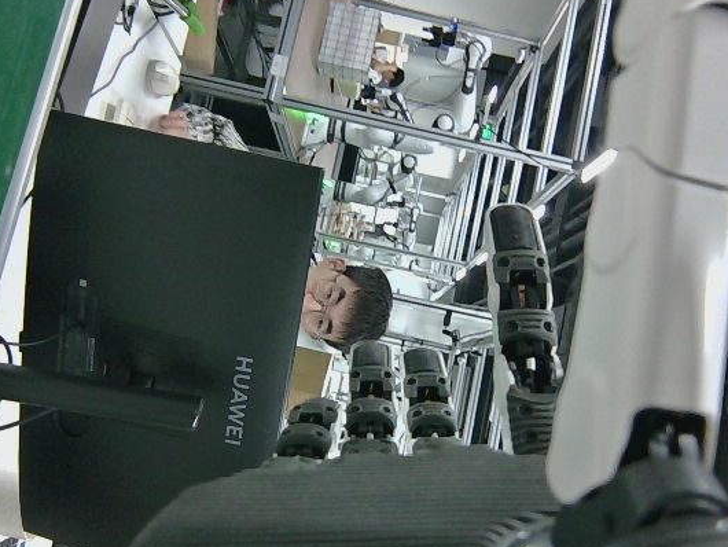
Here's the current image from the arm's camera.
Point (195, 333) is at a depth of 70.4 centimeters.
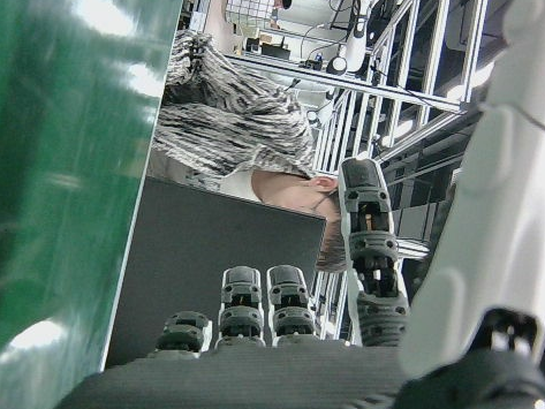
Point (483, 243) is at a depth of 12.5 centimeters.
